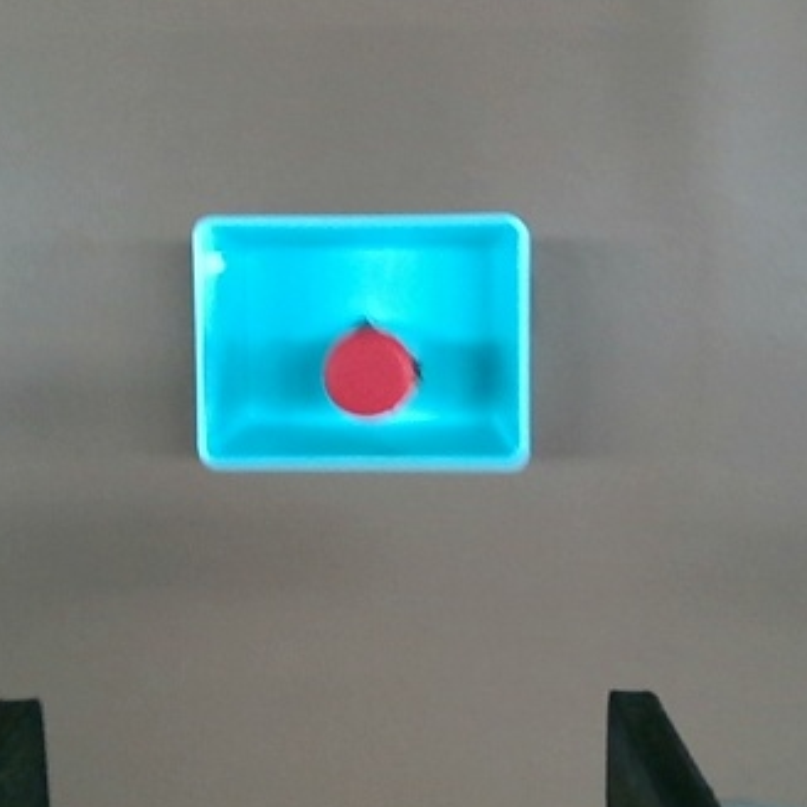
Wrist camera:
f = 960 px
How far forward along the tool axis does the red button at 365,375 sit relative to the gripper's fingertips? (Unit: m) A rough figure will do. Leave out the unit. 0.24
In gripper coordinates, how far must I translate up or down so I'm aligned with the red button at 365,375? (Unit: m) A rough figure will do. up 0.03
